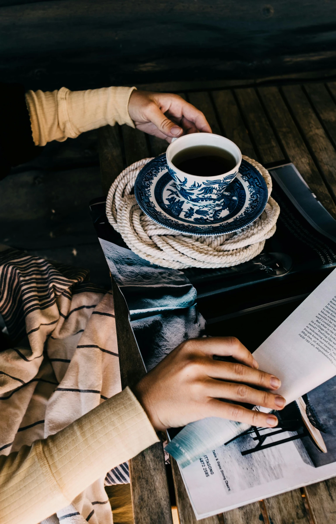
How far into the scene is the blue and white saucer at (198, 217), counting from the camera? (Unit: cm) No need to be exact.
48cm
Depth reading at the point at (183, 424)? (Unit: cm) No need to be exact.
40cm
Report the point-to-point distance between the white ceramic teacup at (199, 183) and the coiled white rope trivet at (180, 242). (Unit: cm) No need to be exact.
7cm
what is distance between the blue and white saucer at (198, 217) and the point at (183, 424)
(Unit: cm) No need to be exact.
21cm
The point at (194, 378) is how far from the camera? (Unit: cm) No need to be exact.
39cm
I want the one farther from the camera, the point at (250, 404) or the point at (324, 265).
the point at (324, 265)
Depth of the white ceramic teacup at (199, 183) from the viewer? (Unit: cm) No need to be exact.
45cm
